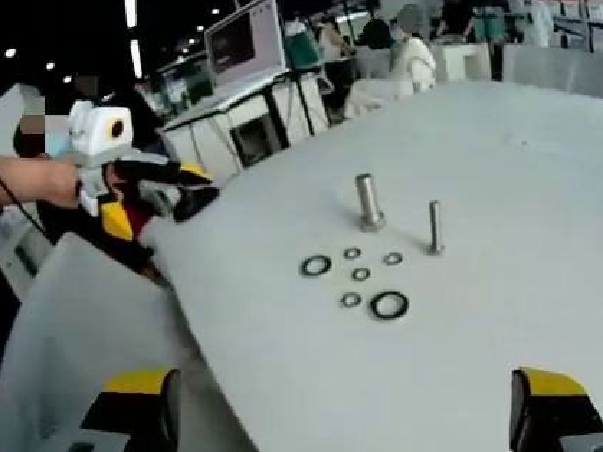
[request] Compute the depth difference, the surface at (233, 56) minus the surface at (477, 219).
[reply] 0.519 meters.
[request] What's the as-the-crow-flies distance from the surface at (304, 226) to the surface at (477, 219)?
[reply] It comes to 0.197 meters.
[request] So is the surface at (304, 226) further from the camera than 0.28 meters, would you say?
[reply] Yes.
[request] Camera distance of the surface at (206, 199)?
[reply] Around 0.502 meters.
